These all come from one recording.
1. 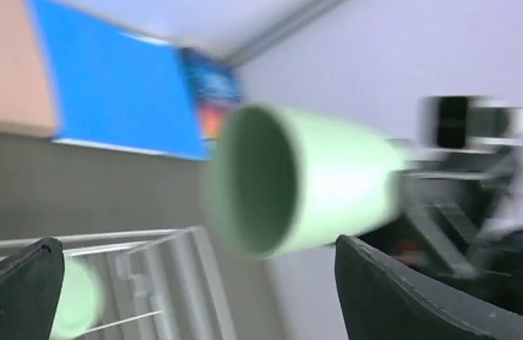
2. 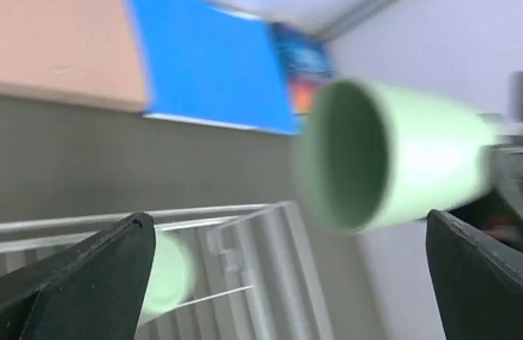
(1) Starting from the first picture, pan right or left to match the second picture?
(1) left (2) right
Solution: 1
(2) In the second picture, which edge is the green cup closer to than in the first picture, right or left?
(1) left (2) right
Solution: 2
